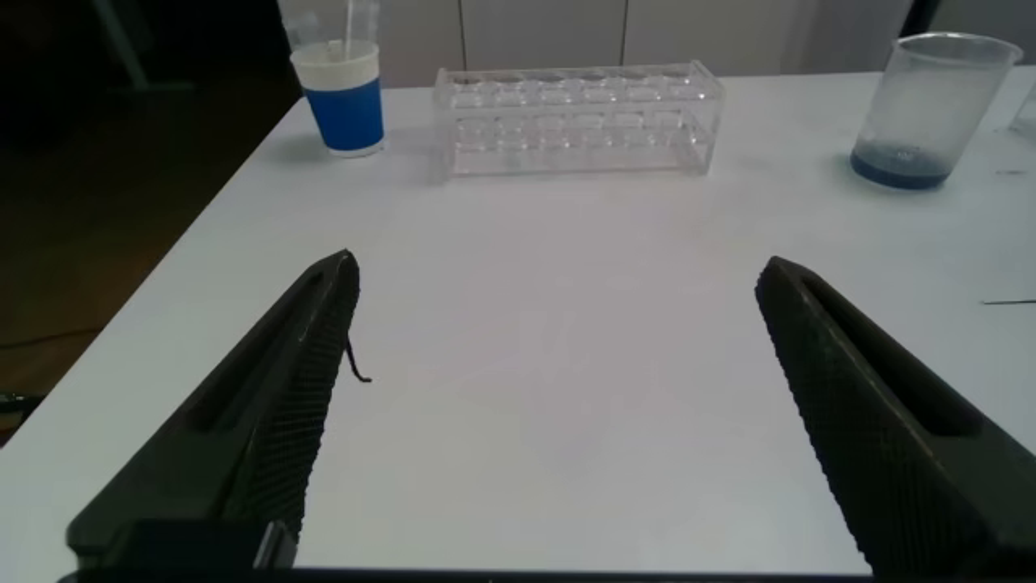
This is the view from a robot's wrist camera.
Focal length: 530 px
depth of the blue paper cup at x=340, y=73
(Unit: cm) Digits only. 44.9
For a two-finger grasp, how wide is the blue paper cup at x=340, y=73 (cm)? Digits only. 6.3
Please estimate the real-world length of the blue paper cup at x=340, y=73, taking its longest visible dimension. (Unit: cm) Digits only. 10.0
